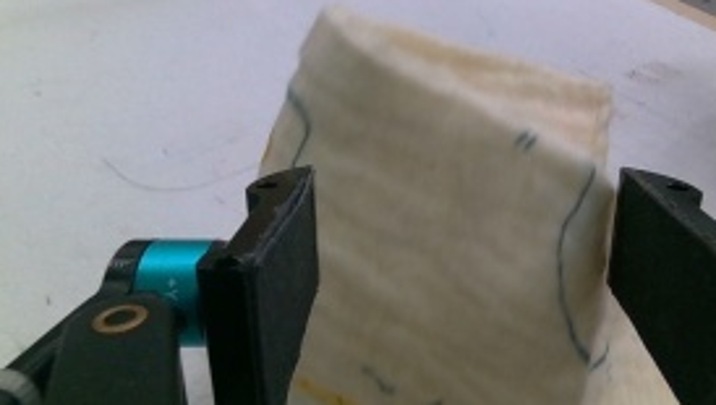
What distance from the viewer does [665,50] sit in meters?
0.41

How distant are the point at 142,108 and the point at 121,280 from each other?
0.22 metres

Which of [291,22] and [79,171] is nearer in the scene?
[79,171]

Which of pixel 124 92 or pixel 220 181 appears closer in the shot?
pixel 220 181

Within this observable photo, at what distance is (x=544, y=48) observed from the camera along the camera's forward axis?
38.2 centimetres

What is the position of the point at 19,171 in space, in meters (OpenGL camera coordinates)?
(-0.132, 0.013, -0.235)

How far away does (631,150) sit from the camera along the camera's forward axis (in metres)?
0.30

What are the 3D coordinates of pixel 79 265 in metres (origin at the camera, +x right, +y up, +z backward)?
(-0.095, -0.021, -0.206)

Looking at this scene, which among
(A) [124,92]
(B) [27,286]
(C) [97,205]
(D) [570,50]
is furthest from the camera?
(D) [570,50]

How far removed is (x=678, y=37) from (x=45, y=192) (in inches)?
17.72

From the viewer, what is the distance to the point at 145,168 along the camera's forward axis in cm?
24.5

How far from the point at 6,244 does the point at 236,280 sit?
0.575ft

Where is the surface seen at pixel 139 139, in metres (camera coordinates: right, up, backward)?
(-0.095, 0.028, -0.258)

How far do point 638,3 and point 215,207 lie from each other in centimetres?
43.3

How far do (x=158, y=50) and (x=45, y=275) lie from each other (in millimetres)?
155

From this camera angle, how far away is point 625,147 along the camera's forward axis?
0.993 ft

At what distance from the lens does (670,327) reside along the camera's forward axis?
0.08m

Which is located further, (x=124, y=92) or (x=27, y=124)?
(x=124, y=92)

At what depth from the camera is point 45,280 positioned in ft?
0.66

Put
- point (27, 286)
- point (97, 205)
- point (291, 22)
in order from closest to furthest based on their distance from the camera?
point (27, 286) < point (97, 205) < point (291, 22)

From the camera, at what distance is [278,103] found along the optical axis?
29.3 centimetres

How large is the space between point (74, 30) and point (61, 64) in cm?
3.6

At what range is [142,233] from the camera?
0.22 meters
